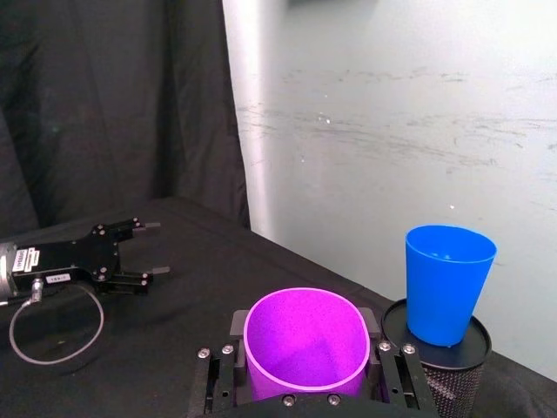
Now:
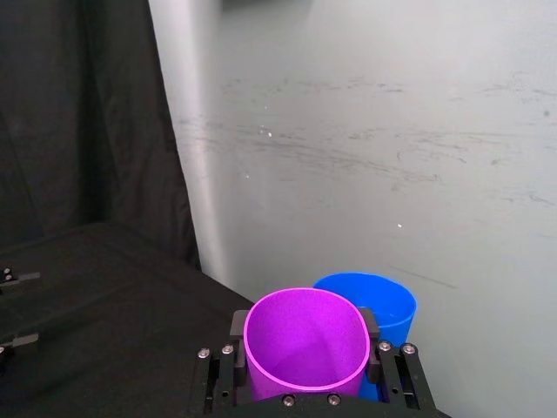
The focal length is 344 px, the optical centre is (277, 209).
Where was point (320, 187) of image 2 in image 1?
[375, 171]
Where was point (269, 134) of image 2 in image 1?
[327, 121]
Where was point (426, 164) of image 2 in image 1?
[483, 148]
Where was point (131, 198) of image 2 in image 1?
[196, 178]
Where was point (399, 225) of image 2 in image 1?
[452, 207]
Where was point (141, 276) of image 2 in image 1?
[217, 241]
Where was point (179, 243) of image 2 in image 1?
[235, 221]
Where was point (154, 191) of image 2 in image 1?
[216, 172]
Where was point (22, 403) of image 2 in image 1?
[145, 326]
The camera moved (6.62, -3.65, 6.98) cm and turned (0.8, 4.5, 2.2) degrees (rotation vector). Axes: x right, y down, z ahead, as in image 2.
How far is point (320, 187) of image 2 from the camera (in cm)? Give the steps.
Match in image 1: (375, 171)
Lens distortion: small
With the camera's turn undone = (375, 171) rotated by (-0.8, -4.5, -2.2) degrees = (345, 173)
Parallax in x = 345 − 320 = 25 px
Pixels from centre = 345 − 277 = 68 px
Depth = (focal length × move right − pixels from centre × move ahead) / parallax = (344 × 6.62 − 68 × 6.98) / 25 = (2277.28 − 474.64) / 25 = 1802.64 / 25 = 72.1 cm
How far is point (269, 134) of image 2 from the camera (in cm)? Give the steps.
Match in image 1: (327, 121)
Lens distortion: small
With the camera's turn undone = (327, 121) rotated by (-0.8, -4.5, -2.2) degrees = (296, 125)
Parallax in x = 296 − 269 = 27 px
Pixels from centre = 296 − 277 = 19 px
Depth = (focal length × move right − pixels from centre × move ahead) / parallax = (344 × 6.62 − 19 × 6.98) / 27 = (2277.28 − 132.62) / 27 = 2144.66 / 27 = 79.4 cm
